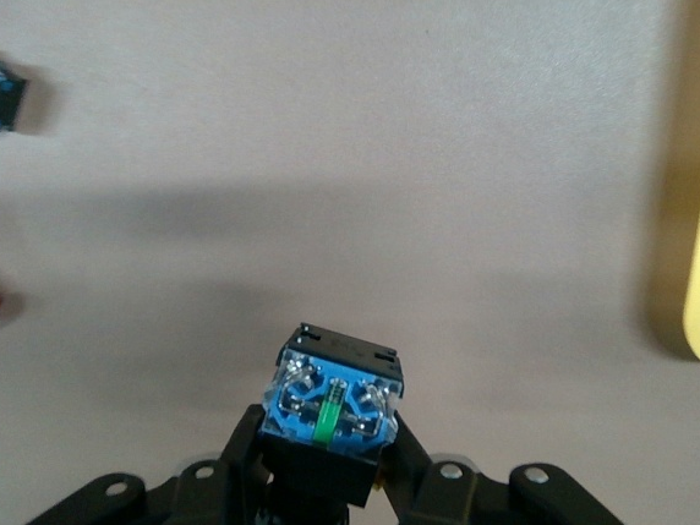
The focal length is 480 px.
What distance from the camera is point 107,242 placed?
11.08 inches

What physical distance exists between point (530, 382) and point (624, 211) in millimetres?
109

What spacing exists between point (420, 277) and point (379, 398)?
0.145m

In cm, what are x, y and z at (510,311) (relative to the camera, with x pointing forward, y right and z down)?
(26.7, 9.1, 2.8)

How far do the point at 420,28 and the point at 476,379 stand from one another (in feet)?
0.644

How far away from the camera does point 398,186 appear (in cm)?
25.6

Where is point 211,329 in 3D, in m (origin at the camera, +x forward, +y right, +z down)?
(0.289, -0.084, 0.041)

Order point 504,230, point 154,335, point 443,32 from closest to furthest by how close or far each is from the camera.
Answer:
1. point 443,32
2. point 504,230
3. point 154,335

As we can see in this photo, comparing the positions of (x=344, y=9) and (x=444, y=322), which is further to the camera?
(x=444, y=322)

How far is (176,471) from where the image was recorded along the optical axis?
31.8 centimetres

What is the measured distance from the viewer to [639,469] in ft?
0.928

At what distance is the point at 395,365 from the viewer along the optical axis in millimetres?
139

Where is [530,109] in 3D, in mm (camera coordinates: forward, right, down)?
(238, 92, -78)

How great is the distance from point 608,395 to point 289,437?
0.224 m

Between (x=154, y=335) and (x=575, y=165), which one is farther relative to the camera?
(x=154, y=335)

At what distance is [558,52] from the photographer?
23.0 cm

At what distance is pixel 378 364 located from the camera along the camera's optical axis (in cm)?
13.5

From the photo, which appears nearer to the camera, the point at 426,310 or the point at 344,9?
the point at 344,9

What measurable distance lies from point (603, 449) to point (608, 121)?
0.191 m

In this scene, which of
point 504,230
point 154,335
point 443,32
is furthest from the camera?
point 154,335

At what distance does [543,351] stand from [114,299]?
0.847 feet

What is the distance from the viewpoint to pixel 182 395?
0.303 m

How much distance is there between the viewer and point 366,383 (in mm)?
128
